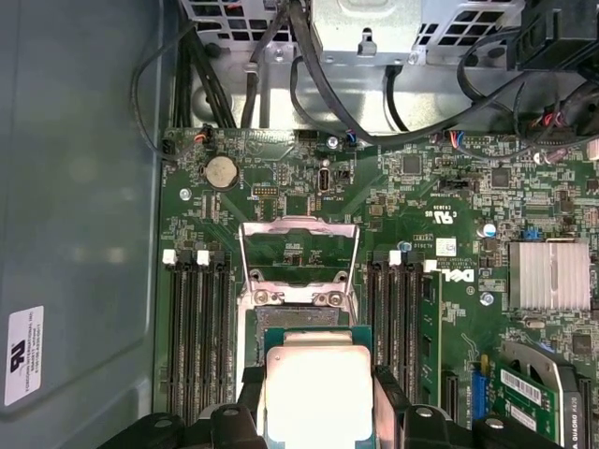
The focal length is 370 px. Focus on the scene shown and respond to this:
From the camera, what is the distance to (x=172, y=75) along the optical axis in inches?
10.07

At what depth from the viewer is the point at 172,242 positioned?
238mm

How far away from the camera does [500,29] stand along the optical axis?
0.229 metres

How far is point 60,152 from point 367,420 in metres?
0.158

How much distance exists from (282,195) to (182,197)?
0.064 m

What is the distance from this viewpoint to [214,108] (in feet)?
0.834

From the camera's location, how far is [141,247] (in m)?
0.219

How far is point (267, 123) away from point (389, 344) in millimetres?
167

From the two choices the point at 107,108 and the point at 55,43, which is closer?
the point at 55,43

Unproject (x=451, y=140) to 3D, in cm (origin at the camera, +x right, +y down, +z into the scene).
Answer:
(9.3, -5.3, 22.4)

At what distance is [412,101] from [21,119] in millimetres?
225

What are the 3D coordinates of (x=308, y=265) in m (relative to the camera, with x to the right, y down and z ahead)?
(0.007, 0.023, 0.238)

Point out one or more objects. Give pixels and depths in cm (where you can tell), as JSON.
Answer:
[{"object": "socket", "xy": [298, 323]}, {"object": "green motherboard", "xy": [282, 187], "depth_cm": 24.0}]

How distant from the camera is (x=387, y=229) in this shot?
23.9cm

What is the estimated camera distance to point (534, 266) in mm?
229

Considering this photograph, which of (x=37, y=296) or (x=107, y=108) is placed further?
(x=107, y=108)

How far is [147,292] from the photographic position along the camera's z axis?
0.228 metres
